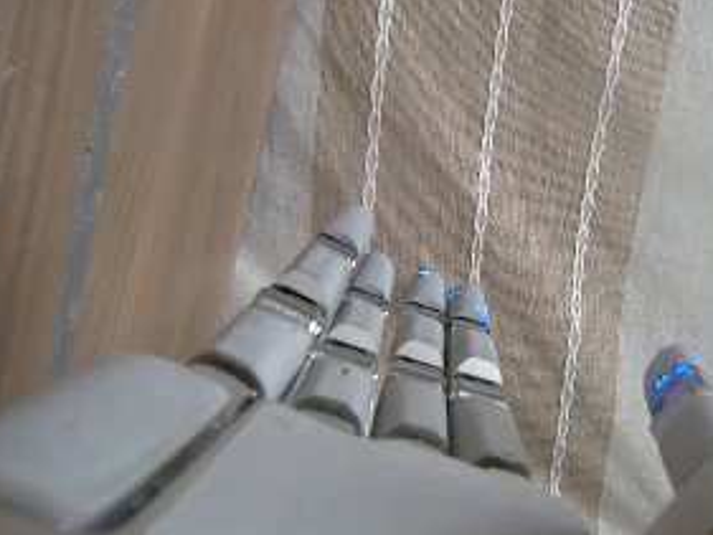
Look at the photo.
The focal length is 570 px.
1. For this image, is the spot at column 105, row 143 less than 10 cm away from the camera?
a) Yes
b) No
b)
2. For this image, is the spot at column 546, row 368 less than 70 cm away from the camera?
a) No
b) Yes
b)
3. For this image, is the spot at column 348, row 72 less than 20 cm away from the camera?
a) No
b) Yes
a)
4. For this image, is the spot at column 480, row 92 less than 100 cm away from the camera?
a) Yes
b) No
a)
